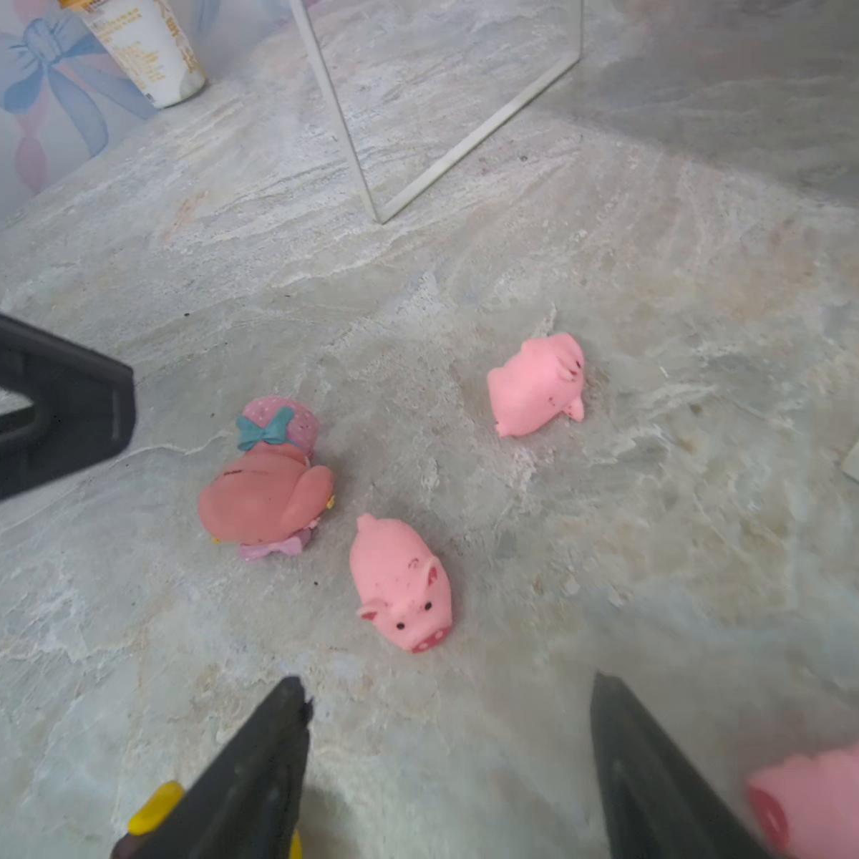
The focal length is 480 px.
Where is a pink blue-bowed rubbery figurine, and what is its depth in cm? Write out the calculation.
Pixel: (264, 502)
Edges: (234, 462), (329, 508)
Span in pixels = sqrt((329 - 234)^2 + (508 - 462)^2) = 106 px
Real span: about 4.2 cm
Distance = focal length * real span / span in pixels = 480 * 4.2 / 106 = 19.0 cm
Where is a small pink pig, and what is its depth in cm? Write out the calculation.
Pixel: (397, 570)
Edges: (357, 590), (445, 573)
Span in pixels = sqrt((445 - 357)^2 + (590 - 573)^2) = 90 px
Real span: about 3.2 cm
Distance = focal length * real span / span in pixels = 480 * 3.2 / 90 = 17.1 cm
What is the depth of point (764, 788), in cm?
12.4
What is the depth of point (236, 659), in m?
0.197
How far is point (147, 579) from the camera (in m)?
0.225
